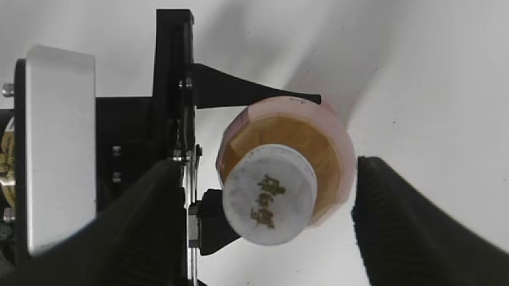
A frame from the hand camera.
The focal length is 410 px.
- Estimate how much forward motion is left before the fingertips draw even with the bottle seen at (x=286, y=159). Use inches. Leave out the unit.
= 0.5
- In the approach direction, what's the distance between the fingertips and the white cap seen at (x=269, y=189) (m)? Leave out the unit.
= 0.006
